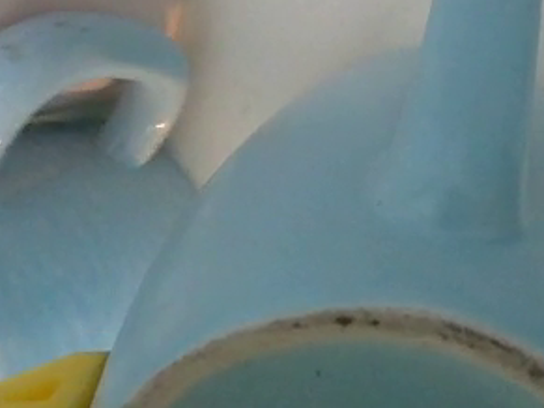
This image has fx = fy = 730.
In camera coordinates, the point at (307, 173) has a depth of 8 centimetres.
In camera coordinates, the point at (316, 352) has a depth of 6 centimetres.
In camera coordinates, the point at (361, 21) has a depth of 18 centimetres.
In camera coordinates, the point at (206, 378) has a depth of 7 centimetres.
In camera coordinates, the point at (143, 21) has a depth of 18 centimetres.
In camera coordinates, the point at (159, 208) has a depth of 19 centimetres.
